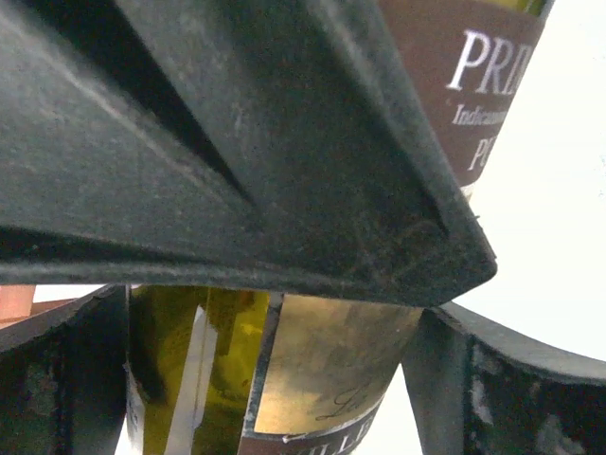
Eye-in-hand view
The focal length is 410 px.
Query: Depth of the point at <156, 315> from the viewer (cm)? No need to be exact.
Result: around 8 cm
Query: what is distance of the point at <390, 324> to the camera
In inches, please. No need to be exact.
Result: around 3 in
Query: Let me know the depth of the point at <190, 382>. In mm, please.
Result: around 83 mm
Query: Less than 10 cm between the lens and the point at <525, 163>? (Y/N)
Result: N
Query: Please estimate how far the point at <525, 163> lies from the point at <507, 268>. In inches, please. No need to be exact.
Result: around 3 in
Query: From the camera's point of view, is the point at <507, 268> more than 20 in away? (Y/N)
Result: N
